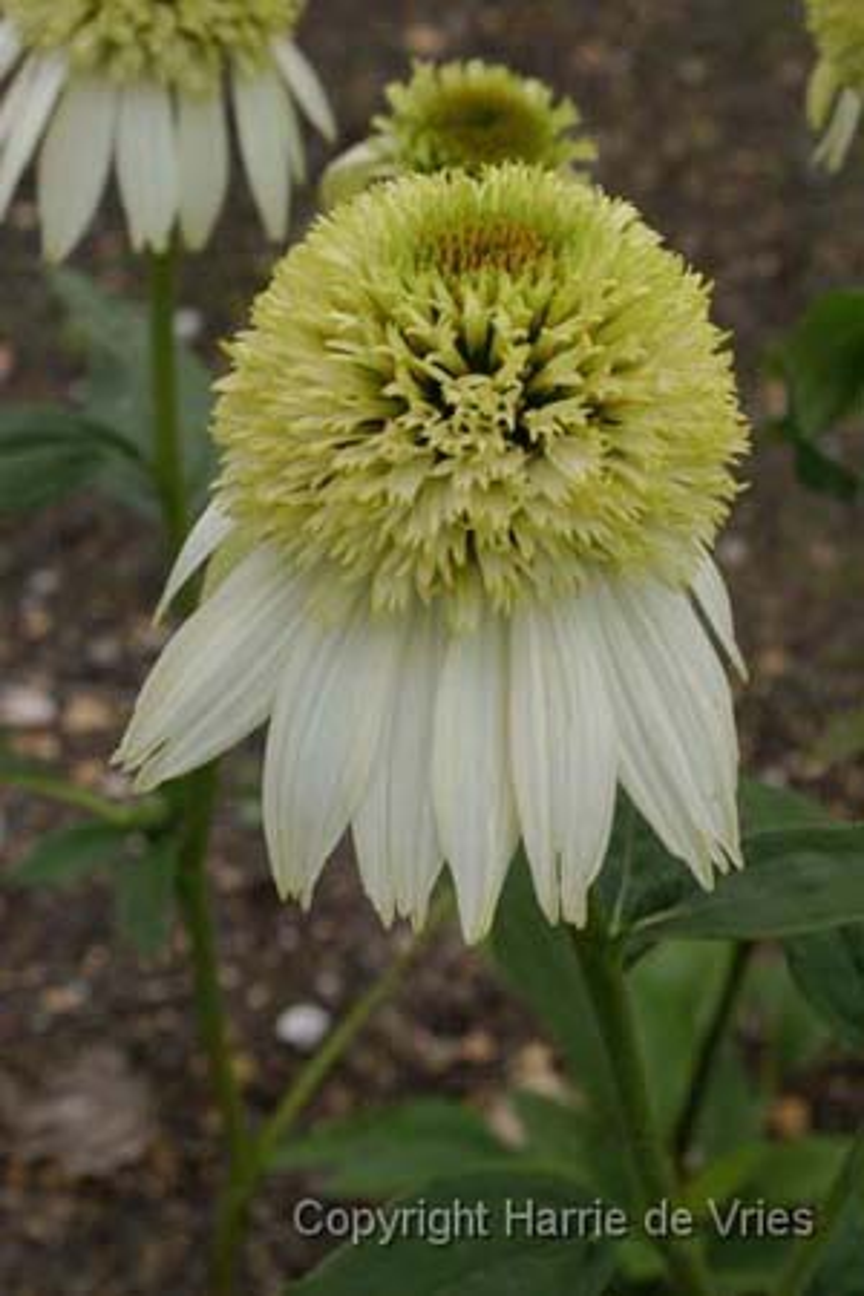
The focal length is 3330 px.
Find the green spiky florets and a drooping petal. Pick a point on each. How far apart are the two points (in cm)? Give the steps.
Green spiky florets: pixel (482, 398), depth ≈ 32.3 cm
Drooping petal: pixel (560, 753), depth ≈ 31.5 cm
Offset in the image plane ≈ 3.5 cm
Depth offset = 32.3 - 31.5 = 0.8 cm
Straight-line distance = √(offset in the image plane² + depth offset²) = √(3.5² + 0.8²) = 3.6 cm
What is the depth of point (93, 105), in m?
0.461
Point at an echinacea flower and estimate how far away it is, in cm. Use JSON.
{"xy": [468, 548], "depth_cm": 32.5}
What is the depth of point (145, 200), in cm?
45.6
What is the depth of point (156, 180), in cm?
45.8
